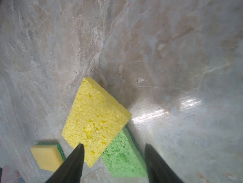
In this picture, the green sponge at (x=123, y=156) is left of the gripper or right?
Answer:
Right
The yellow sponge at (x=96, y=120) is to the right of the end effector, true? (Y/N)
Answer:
N
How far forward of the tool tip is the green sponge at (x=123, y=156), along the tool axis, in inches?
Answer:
1.5 inches
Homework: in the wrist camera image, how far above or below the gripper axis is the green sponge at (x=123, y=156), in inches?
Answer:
Down 2.7 inches
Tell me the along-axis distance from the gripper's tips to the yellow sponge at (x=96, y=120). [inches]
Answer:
1.7 inches
